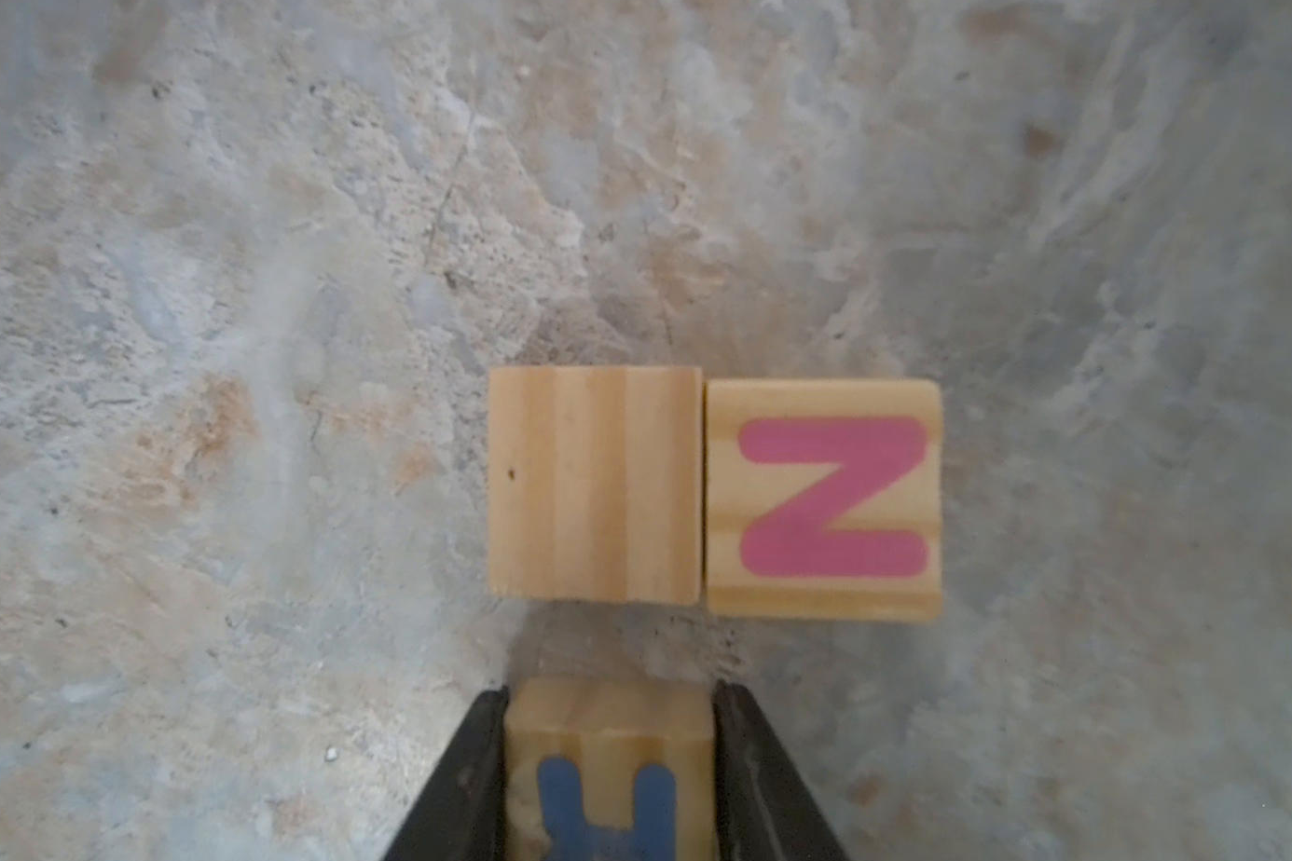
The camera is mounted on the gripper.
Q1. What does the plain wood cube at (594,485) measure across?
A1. 29 mm

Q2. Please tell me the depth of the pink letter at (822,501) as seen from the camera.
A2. 82 mm

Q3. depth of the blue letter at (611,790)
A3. 77 mm

